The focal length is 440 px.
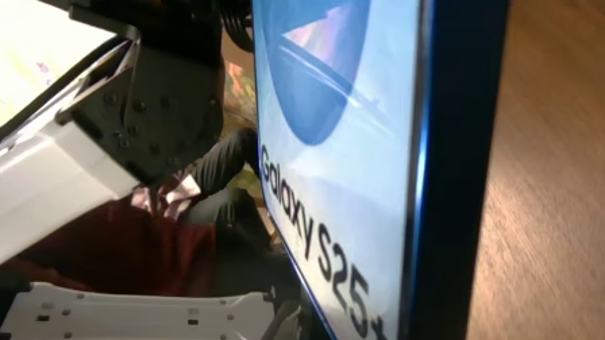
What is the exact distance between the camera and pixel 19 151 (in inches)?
8.96

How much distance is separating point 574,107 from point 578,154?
0.155 feet

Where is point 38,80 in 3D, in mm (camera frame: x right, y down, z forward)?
(-1347, -461, 2302)

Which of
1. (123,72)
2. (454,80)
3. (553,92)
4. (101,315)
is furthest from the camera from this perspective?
(553,92)

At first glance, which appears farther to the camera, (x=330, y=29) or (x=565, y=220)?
(x=565, y=220)

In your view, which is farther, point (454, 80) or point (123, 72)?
point (123, 72)

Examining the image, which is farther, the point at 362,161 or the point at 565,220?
the point at 565,220

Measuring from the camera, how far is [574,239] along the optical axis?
0.34 meters

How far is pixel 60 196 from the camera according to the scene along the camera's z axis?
0.793ft

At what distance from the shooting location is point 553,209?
36.5cm

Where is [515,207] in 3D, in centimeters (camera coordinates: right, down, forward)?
(20.0, 3.5, 40.0)

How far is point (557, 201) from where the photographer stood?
0.36m

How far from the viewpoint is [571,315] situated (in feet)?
1.05

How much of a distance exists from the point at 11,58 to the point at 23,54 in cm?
6.6

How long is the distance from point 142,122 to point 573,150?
34.6 centimetres

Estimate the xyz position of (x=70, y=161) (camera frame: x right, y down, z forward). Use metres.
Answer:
(-0.116, -0.005, 0.226)

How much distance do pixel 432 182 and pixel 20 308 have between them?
38.3cm

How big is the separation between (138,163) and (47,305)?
0.630 ft

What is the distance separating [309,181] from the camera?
0.214 feet

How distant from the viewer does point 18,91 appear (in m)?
2.32

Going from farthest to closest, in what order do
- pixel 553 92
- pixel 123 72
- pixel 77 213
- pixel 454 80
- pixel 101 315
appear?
pixel 553 92 > pixel 101 315 > pixel 77 213 > pixel 123 72 > pixel 454 80

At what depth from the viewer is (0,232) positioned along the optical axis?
254 millimetres

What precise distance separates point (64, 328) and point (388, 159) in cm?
36.3
